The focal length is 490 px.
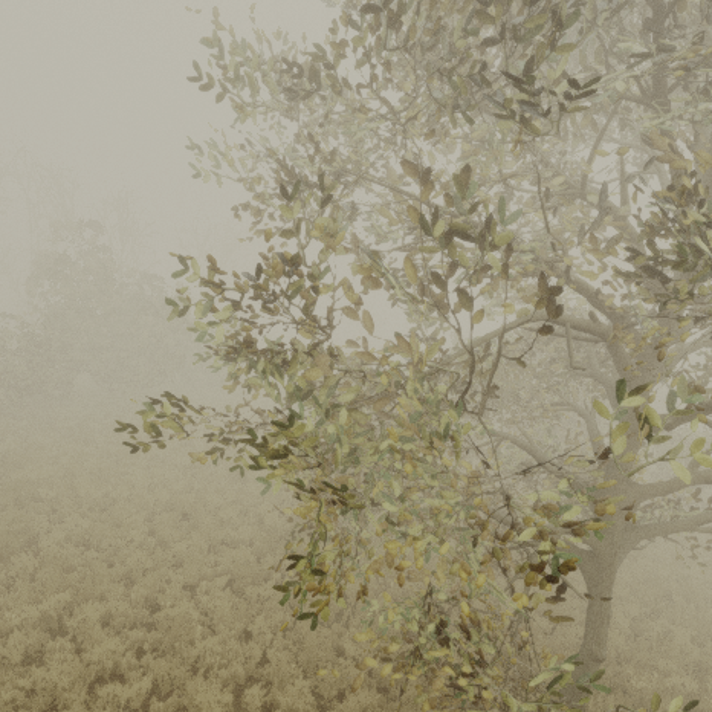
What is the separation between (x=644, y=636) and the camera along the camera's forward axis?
36.3 feet

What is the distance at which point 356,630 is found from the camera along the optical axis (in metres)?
9.52

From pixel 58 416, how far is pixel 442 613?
16.9 meters

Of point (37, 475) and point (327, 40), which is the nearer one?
point (327, 40)

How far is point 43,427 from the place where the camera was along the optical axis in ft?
56.3

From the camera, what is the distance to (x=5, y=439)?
16.2 meters

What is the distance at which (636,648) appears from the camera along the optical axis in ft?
34.6

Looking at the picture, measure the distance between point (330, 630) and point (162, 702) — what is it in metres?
3.34

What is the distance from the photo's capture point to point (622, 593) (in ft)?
40.1

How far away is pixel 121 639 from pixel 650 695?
32.0 ft

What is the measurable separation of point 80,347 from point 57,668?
1576 centimetres

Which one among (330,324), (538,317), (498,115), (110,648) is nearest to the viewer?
(498,115)

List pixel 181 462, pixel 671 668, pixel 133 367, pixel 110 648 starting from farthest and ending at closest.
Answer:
pixel 133 367, pixel 181 462, pixel 671 668, pixel 110 648

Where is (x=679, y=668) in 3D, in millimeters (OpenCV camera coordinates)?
(6717, 6541, 10021)

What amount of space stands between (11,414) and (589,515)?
2011cm

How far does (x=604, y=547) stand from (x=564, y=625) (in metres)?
4.47

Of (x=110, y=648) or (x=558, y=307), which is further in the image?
(x=110, y=648)

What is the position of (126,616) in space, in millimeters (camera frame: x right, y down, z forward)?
(-4413, 5007, 8948)

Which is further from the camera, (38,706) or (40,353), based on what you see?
(40,353)

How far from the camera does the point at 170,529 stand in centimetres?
1191

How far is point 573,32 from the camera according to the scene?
9954mm

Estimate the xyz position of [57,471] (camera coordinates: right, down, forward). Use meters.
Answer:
(-8.81, 3.43, 13.95)

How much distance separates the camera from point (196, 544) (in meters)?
11.5
